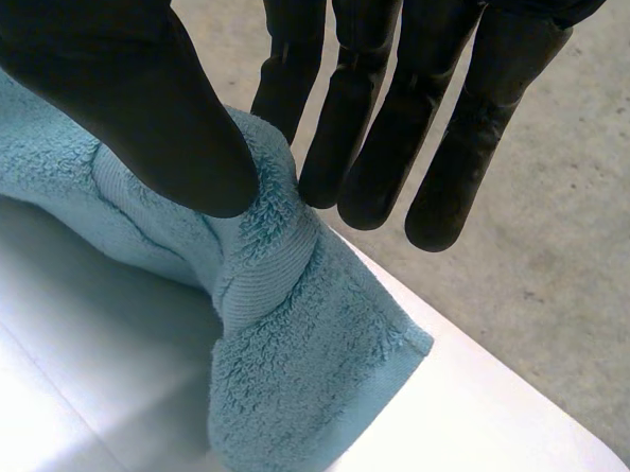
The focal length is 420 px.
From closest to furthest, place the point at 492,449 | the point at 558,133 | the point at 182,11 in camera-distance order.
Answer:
the point at 492,449 < the point at 558,133 < the point at 182,11

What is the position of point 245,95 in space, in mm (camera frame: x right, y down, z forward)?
(-127, -256, 762)

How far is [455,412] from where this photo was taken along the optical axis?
1.528ft

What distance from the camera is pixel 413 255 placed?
67.7cm

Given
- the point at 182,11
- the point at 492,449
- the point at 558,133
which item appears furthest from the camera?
the point at 182,11

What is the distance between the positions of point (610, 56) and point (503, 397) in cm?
46.6

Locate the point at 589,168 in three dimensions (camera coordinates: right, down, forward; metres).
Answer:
(0.371, -0.092, 0.572)

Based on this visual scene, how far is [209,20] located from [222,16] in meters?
0.029

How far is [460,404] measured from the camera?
0.483 m

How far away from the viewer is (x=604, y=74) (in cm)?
55.4

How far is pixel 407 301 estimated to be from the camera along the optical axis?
2.094 feet

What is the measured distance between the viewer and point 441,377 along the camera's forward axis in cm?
50.4

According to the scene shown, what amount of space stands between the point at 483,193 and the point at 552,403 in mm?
322

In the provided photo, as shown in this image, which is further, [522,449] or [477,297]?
[477,297]

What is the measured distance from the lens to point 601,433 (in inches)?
23.61

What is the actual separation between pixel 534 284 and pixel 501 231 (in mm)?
90

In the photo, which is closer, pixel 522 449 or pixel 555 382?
pixel 522 449

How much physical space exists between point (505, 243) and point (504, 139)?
0.151 meters

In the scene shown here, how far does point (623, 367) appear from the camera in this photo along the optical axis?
22.93 inches

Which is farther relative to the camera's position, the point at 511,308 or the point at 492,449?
the point at 511,308

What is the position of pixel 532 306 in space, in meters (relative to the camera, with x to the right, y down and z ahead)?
(0.320, 0.103, 0.618)

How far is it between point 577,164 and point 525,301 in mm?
205

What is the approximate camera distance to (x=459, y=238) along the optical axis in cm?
64.7
